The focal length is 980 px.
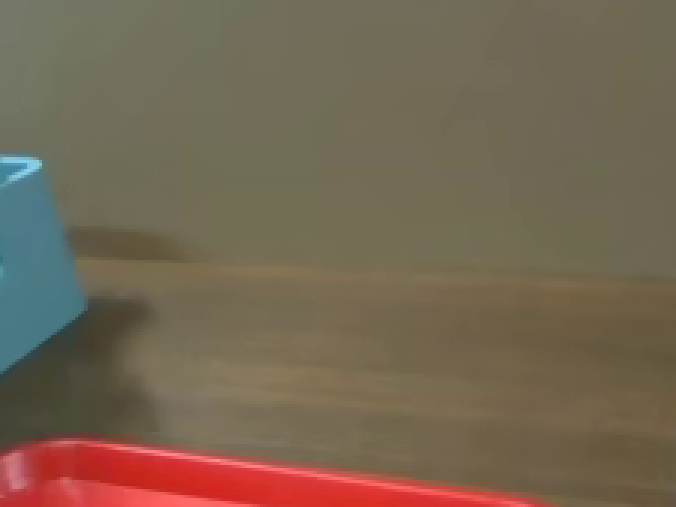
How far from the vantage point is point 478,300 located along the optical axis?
60.0 cm

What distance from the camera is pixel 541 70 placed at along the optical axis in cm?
57.7

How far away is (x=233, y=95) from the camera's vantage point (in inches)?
25.84

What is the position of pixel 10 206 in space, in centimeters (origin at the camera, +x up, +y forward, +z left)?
(2.7, 59.1, 19.1)

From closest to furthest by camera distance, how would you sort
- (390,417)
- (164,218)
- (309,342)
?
(390,417) < (309,342) < (164,218)

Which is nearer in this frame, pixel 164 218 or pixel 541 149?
pixel 541 149

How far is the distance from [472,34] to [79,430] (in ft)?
1.035

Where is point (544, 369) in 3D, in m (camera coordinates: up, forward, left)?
(-0.062, 0.512, -0.110)

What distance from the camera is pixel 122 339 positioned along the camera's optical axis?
0.608 meters

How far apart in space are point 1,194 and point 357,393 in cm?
24.2

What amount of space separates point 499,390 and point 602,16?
0.732 ft

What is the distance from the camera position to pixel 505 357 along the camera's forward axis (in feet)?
1.742

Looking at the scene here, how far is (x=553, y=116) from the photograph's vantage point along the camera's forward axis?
0.584 metres

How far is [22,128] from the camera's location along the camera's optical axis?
2.394ft

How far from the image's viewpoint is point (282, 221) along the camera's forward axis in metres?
0.681

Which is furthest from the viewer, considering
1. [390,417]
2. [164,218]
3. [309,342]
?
[164,218]

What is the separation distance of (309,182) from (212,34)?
11.3cm

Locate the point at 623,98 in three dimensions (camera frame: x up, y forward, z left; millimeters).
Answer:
(91, 566, -167)

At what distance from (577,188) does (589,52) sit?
0.083 m

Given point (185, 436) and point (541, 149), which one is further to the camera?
point (541, 149)

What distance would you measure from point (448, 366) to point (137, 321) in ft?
0.699

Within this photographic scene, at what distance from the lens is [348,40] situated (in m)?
0.614
